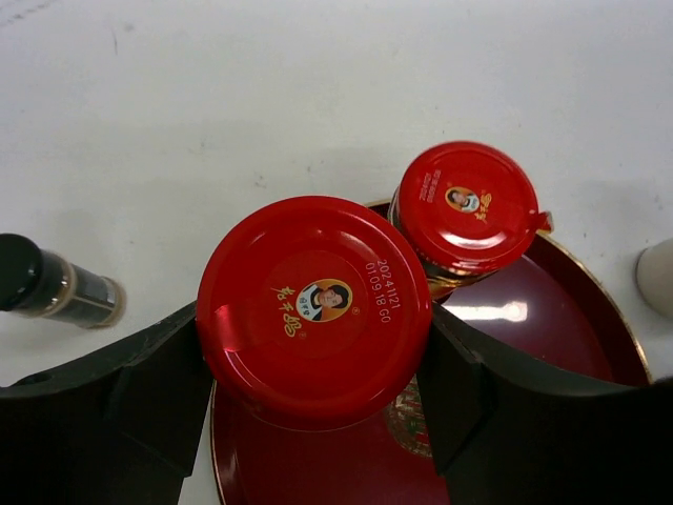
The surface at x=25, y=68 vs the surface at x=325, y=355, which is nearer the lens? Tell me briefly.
Closer: the surface at x=325, y=355

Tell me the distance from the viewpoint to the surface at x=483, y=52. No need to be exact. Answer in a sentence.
I'd say 38 centimeters.

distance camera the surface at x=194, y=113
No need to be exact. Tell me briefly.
35 centimeters from the camera.

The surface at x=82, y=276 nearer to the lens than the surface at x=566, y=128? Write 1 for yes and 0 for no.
1

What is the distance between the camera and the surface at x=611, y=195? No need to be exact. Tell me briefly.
Roughly 35 centimeters.

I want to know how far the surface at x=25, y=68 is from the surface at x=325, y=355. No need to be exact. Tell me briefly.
About 42 centimeters.

